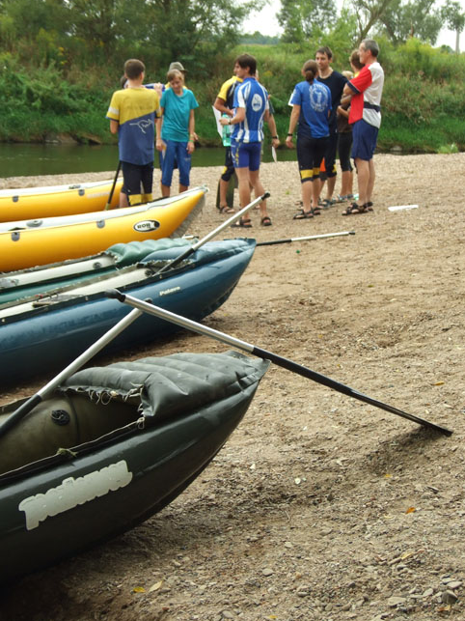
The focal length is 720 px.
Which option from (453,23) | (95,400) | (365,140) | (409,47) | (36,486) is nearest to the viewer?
(36,486)

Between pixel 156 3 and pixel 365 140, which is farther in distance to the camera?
pixel 156 3

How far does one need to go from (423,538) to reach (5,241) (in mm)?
5555

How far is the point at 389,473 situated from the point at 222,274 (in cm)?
252

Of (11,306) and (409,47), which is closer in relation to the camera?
(11,306)

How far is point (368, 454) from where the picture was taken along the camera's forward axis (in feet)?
11.8

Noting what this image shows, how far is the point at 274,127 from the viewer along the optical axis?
904 centimetres

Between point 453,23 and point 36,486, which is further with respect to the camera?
point 453,23

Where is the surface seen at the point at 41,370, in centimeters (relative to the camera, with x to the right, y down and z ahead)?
(-129, 40, 486)

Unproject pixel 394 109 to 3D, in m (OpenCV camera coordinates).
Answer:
(6.30, -7.82, 28.22)

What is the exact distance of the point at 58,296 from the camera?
5.04 meters

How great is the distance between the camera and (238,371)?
3.05 metres

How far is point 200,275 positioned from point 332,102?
4103 mm

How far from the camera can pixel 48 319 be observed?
190 inches

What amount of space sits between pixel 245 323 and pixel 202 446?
291 cm

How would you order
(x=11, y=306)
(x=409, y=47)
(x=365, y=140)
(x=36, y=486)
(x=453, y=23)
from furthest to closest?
(x=453, y=23), (x=409, y=47), (x=365, y=140), (x=11, y=306), (x=36, y=486)

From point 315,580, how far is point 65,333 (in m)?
2.74

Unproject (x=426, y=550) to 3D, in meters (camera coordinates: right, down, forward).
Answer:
(0.74, 0.91, 2.74)

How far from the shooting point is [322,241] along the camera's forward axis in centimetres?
798

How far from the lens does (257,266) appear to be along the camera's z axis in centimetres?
743

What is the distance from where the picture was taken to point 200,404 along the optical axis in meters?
2.89

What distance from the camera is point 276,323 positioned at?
5712 mm

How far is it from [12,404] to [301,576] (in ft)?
4.51
